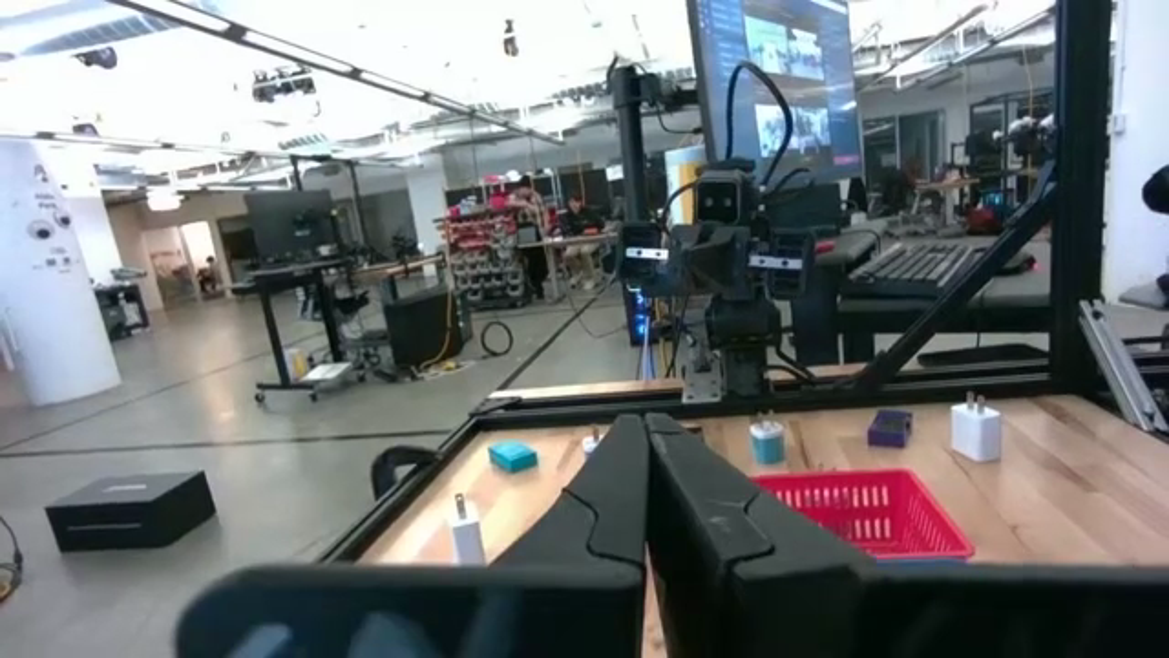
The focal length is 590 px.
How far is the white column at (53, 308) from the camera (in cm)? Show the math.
Actual size: about 185.6 cm
Edge pixels: (28, 143), (67, 399)
Size in the image = sqrt((67 - 28)^2 + (399 - 143)^2) = 259 px
Depth = focal length * actual size / size in the image = 590 * 185.6 / 259 = 422.8 cm
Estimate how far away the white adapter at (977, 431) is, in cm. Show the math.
Actual size: about 5.8 cm
Edge pixels: (977, 399), (977, 461)
Size in the image = 461 - 399 = 62 px
Depth = focal length * actual size / size in the image = 590 * 5.8 / 62 = 55.2 cm
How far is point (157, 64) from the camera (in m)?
4.549
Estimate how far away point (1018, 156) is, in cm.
438.3
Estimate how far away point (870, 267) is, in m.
1.048
